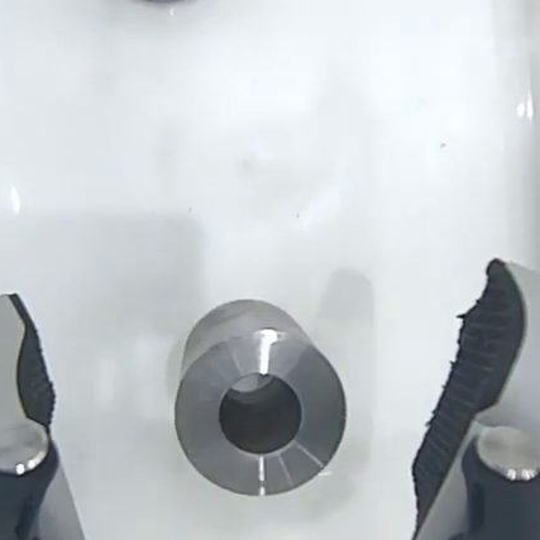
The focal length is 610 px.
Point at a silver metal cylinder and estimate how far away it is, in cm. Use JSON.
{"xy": [261, 409], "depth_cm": 13.2}
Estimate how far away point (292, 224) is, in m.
0.177
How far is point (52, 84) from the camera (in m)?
0.169
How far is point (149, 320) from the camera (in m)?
0.178
